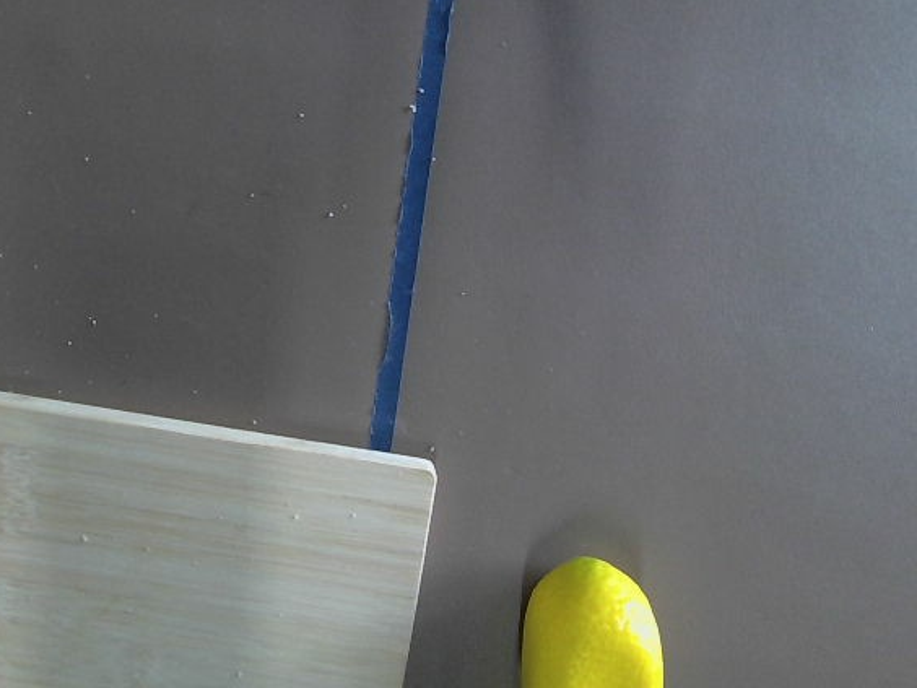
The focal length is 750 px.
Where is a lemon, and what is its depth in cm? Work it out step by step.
Pixel: (589, 627)
Edges: (525, 622), (656, 622)
Span in pixels = 656 - 525 = 131 px
Physical span: about 5.1 cm
Depth = focal length * physical span / span in pixels = 750 * 5.1 / 131 = 29.2 cm
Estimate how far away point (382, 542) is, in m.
0.320
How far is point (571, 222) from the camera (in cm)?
32.1
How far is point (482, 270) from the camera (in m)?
0.323
